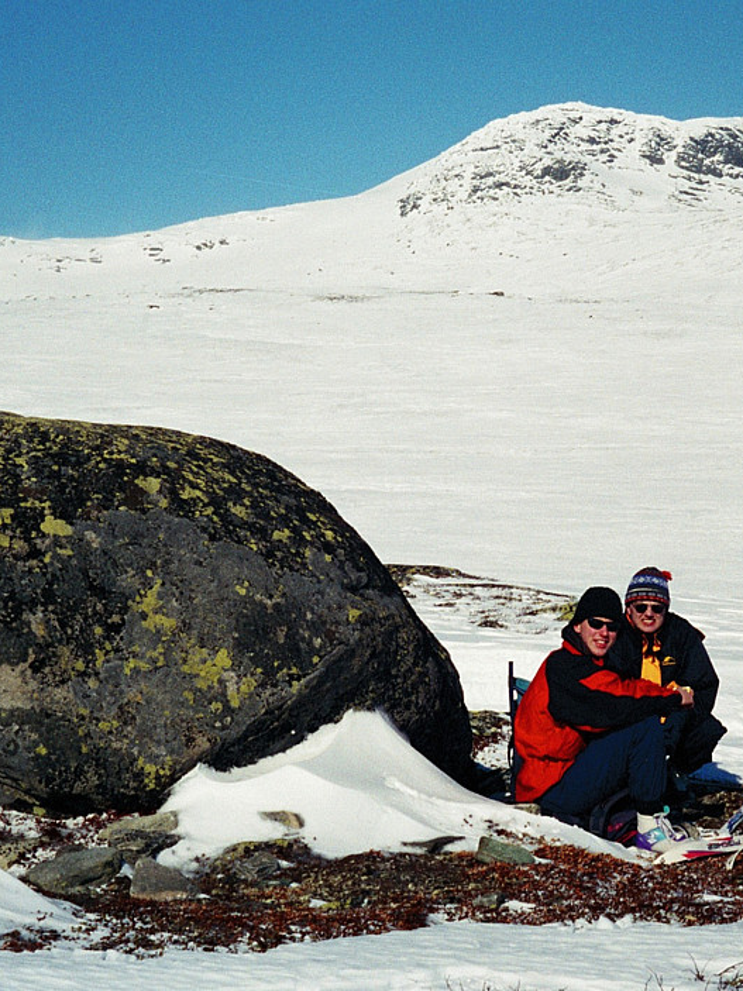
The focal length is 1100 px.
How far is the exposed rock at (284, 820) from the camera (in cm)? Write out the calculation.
Edge pixels: (259, 814), (304, 823)
Real size ≈ 22.0 cm
Apparent size = √((304 − 259)² + (823 − 814)²) = 46 px
Depth = focal length × real size / apparent size = 1100 × 22.0 / 46 = 526.1 cm
